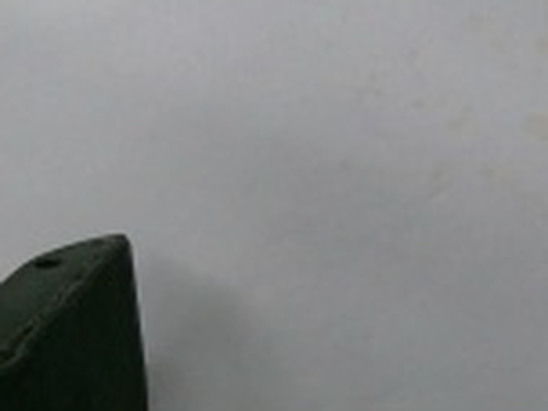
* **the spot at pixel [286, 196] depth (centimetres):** 11.6
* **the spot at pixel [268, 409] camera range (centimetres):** 10.0
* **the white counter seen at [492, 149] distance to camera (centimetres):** 11.6
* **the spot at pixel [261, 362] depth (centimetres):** 10.3
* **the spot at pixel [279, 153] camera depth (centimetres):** 12.0
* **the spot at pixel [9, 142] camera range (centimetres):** 12.6
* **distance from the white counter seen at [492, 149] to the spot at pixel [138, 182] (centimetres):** 5.3
